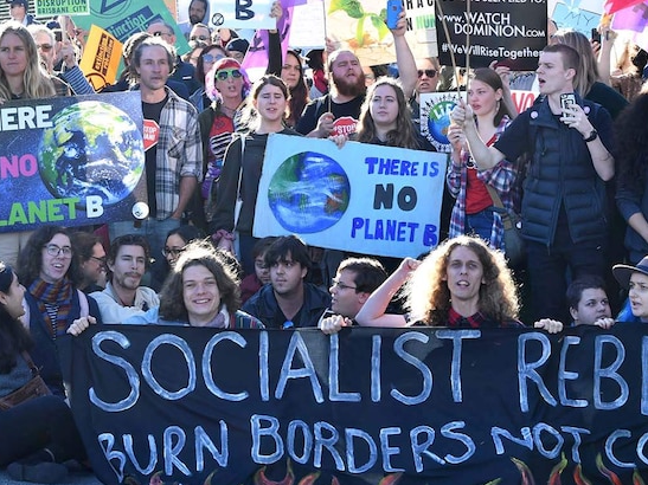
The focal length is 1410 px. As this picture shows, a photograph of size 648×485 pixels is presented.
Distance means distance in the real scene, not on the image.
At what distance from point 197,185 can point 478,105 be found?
1935 millimetres

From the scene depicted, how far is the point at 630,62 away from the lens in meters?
9.80

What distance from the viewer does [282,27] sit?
10475mm

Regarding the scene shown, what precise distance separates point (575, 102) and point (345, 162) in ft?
5.41

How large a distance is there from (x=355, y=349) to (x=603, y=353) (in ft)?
3.62

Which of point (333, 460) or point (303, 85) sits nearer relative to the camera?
point (333, 460)

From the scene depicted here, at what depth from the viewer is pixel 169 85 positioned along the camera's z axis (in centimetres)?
1012

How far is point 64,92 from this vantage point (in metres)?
8.65

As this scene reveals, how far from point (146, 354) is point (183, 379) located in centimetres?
20

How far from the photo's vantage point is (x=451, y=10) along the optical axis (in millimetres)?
8515

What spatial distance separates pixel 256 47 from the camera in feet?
36.2

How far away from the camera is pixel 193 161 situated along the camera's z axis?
861 cm

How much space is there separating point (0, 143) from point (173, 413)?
2564 mm

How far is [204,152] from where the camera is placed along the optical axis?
8966mm

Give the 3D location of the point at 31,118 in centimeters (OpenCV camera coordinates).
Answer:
(-170, -72, 822)

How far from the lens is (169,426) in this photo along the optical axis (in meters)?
6.38

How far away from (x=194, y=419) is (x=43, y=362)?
1161mm

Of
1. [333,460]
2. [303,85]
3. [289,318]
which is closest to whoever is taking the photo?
[333,460]

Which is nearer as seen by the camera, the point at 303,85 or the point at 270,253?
the point at 270,253

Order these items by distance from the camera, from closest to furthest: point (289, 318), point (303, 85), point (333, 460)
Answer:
1. point (333, 460)
2. point (289, 318)
3. point (303, 85)

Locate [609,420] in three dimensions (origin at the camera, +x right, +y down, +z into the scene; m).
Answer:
(1.26, 0.79, 6.24)

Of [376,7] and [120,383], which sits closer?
[120,383]

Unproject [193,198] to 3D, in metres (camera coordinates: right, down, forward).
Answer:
(-0.81, -0.28, 8.76)
